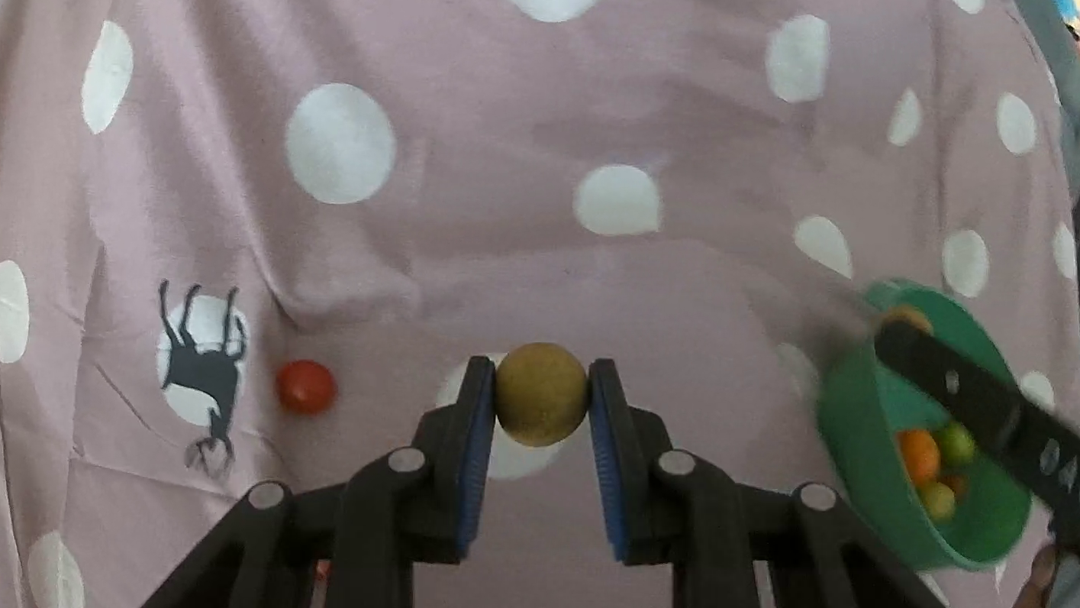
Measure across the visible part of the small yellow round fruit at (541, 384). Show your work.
Physical span ~ 2.7 cm
Opposite edges: (541, 343), (541, 446)
Span in pixels = 446 - 343 = 103 px
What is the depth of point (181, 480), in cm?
16.7
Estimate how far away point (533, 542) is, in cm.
19.6
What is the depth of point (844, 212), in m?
0.39
